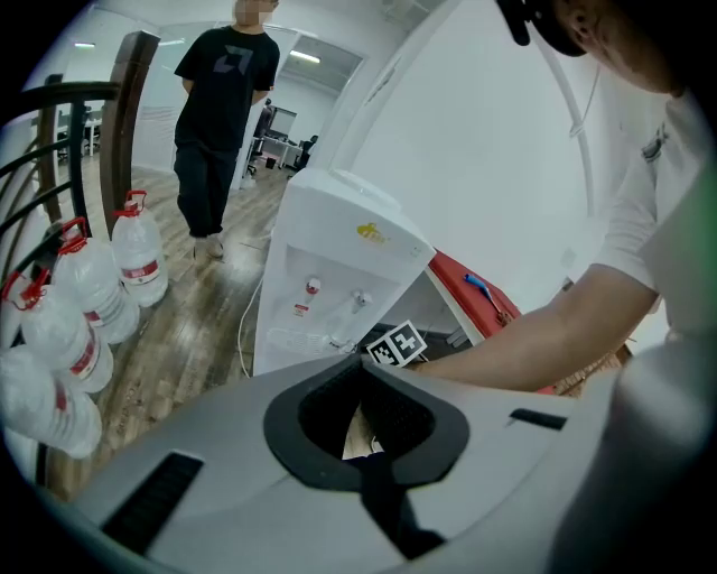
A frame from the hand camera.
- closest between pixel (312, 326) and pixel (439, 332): pixel (312, 326)
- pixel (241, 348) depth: 72 centimetres
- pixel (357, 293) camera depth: 38 centimetres
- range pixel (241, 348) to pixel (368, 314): 73 centimetres
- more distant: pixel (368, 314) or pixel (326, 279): pixel (368, 314)
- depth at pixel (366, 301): 37 centimetres
